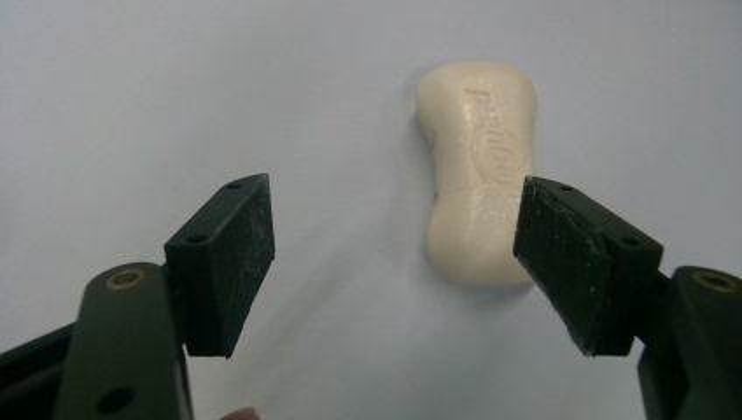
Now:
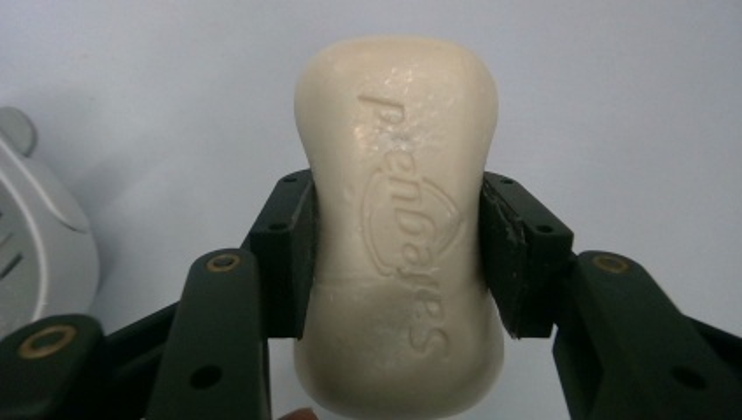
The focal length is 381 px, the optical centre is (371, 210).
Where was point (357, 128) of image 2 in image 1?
moved
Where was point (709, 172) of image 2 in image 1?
[557, 107]
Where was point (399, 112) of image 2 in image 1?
moved
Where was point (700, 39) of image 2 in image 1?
out of view
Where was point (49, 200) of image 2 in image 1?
out of view
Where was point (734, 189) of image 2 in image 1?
[583, 123]
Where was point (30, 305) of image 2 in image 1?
out of view
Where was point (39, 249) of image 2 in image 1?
out of view
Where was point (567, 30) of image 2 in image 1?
out of view
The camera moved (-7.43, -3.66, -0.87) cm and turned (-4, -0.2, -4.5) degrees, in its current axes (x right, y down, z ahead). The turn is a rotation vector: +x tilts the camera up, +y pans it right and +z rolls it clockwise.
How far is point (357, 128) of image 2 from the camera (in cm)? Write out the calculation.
In image 1: it moved, so can't triangulate
Depth by eye ≈ 7.9 cm
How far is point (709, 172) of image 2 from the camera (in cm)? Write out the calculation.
In image 1: (557, 107)
Lens distortion: small
With the camera's turn undone = (557, 107) rotated by (4, 0.2, 4.5) degrees = (571, 93)
Shift in x = 571 - 709 = -138 px
Pixels from centre = 571 - 371 = 200 px
Depth = (focal length × move right - pixels from centre × move ahead) / shift = (381 × (-7.43) - 200 × (-0.87)) / (-138) = (-2830.83 - (-174)) / (-138) = -2656.83 / (-138) = 19.3 cm
